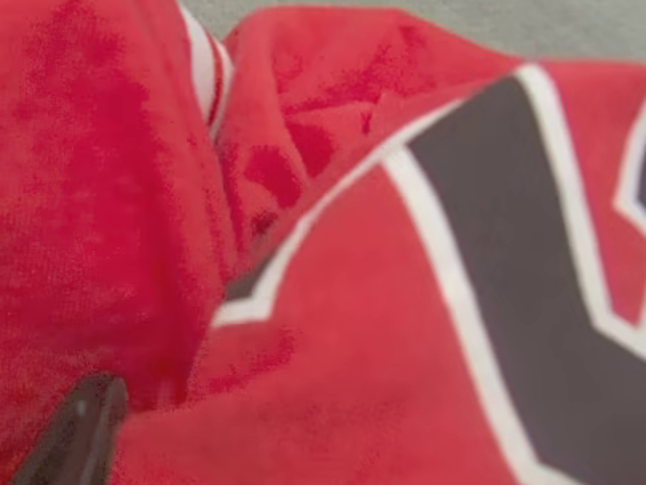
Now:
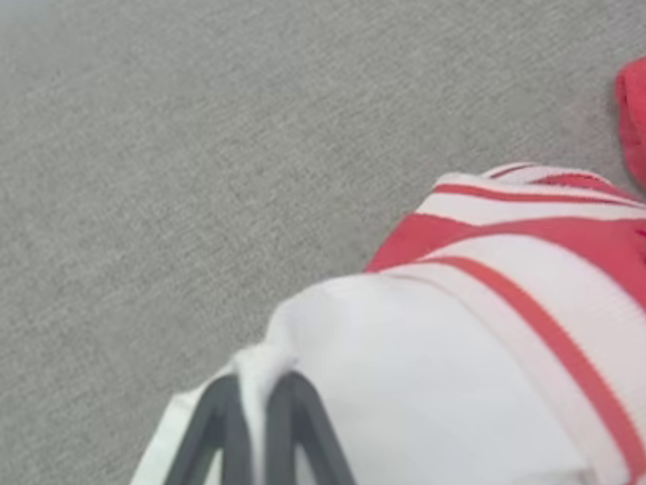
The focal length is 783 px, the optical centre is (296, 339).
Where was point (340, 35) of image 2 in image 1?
out of view
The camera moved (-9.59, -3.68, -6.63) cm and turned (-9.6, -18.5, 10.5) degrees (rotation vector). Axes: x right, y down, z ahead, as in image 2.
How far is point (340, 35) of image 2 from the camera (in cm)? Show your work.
In image 1: out of view, so can't triangulate
Estimated depth: about 31.4 cm
